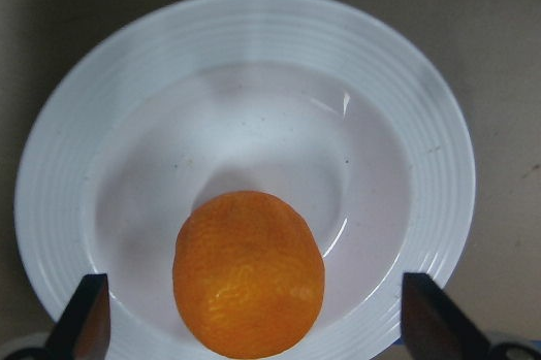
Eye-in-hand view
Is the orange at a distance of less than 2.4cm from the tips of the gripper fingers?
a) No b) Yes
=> a)
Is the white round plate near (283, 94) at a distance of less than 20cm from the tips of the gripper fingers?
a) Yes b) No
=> a)
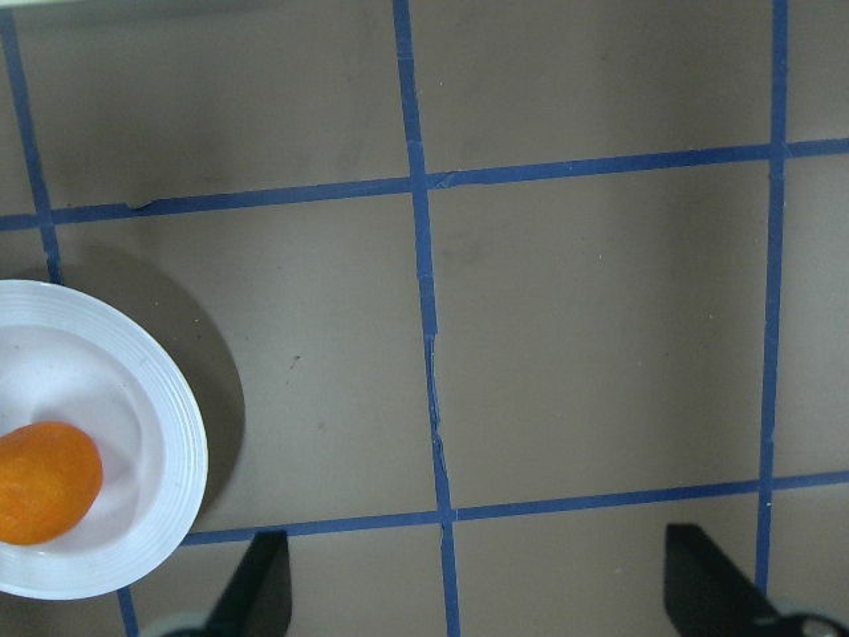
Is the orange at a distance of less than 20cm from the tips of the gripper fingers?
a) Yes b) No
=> b)
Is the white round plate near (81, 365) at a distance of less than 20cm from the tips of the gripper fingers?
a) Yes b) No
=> b)
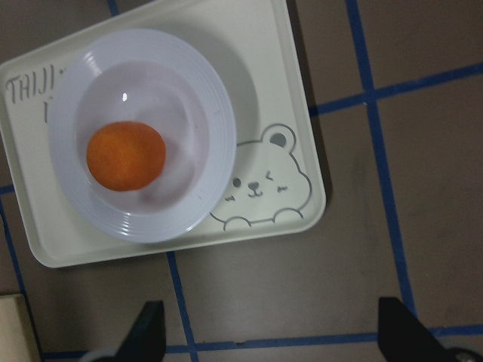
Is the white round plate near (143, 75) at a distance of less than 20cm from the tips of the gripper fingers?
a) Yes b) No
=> b)
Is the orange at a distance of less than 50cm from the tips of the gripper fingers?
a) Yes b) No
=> a)
